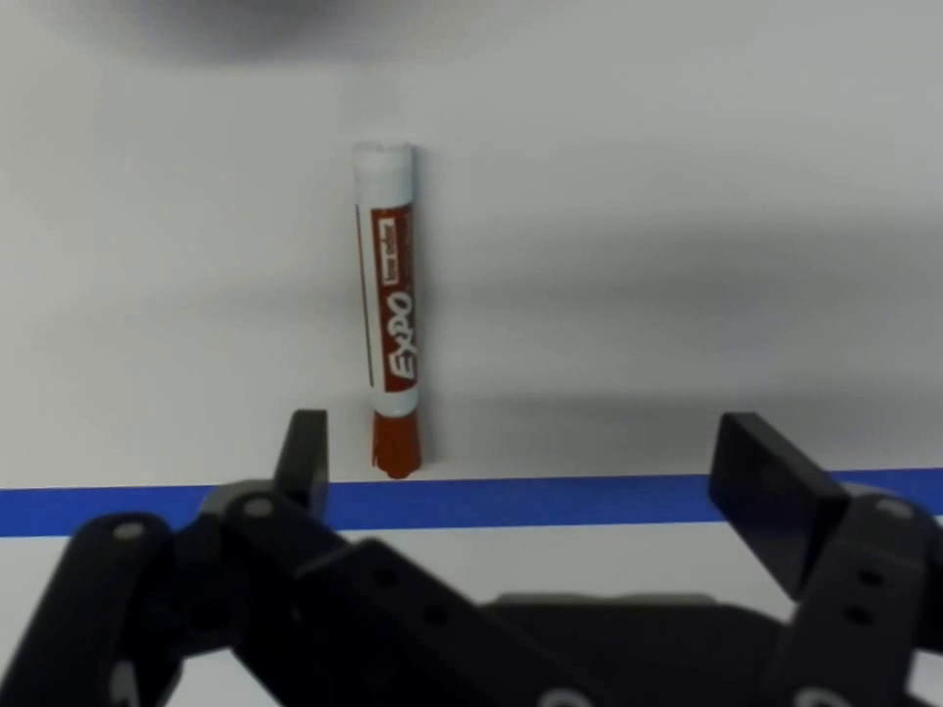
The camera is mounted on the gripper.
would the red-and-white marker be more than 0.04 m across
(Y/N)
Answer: N.
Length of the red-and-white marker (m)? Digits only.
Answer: 0.124
